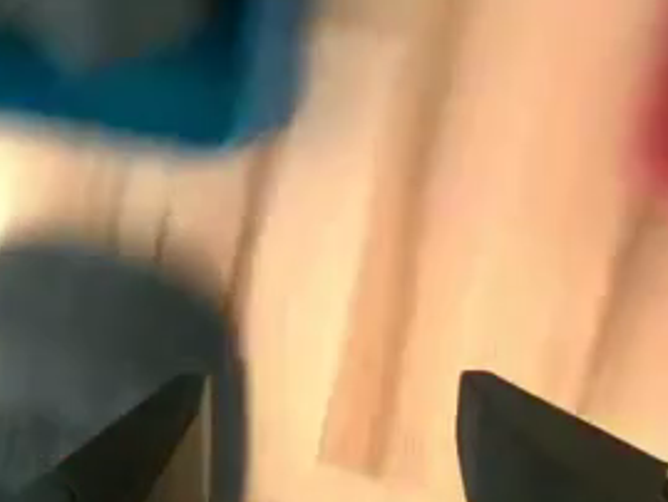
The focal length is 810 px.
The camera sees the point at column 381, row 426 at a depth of 33cm.
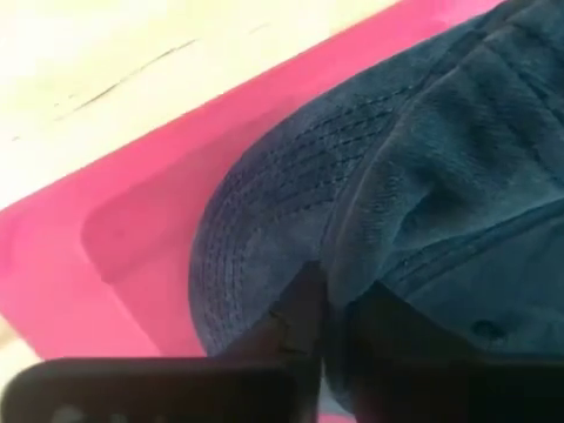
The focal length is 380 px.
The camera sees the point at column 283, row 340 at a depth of 6cm.
